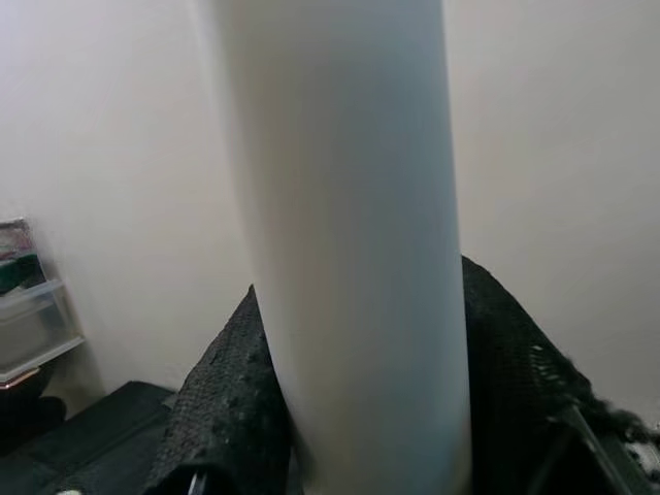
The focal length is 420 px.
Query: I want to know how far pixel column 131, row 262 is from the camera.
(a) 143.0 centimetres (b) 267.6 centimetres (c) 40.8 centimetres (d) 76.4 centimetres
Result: d
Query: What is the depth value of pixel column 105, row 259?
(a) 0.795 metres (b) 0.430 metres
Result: a
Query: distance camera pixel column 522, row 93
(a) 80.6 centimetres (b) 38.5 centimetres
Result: b
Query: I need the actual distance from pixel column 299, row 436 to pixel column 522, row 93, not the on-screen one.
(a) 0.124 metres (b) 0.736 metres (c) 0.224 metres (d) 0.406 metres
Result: d
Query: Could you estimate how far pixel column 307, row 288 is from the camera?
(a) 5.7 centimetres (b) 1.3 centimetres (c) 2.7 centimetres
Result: a
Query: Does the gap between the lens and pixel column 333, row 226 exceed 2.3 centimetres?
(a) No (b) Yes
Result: b
